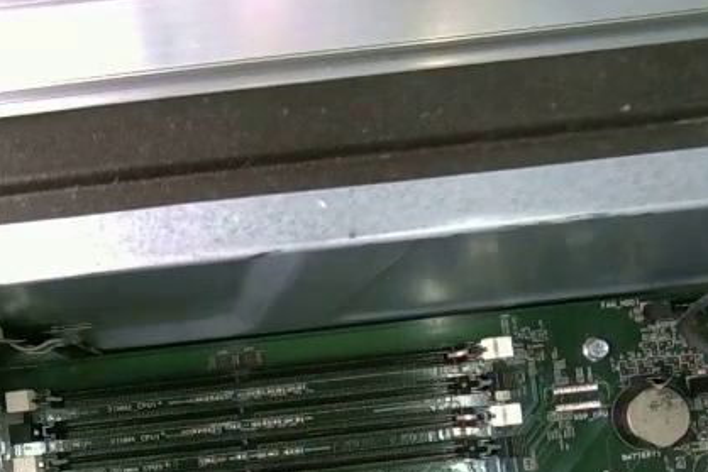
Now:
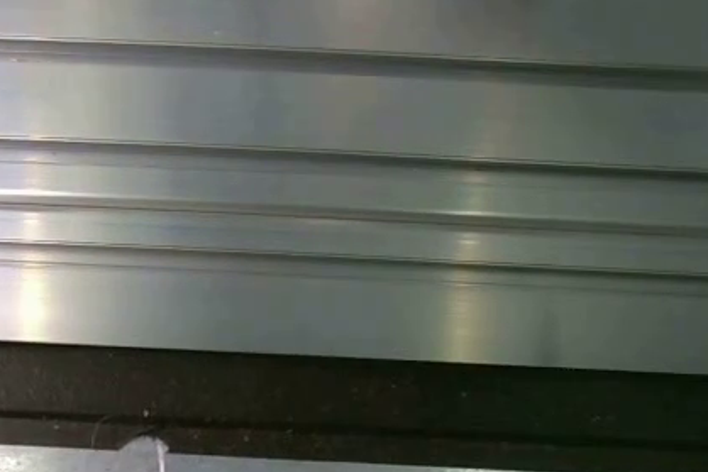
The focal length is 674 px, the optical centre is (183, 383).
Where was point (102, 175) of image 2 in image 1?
hidden
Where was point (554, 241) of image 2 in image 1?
hidden
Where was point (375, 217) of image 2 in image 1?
hidden
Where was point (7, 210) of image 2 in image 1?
out of view
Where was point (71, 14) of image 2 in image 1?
out of view
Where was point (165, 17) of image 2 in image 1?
out of view
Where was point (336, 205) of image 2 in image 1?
hidden
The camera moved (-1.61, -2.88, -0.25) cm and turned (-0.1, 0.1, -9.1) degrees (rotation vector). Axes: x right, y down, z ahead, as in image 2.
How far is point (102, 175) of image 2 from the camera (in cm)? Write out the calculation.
In image 1: hidden, so can't triangulate
Depth ≈ 24.4 cm
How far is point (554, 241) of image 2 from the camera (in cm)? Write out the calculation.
In image 1: hidden, so can't triangulate
Depth ≈ 23.2 cm
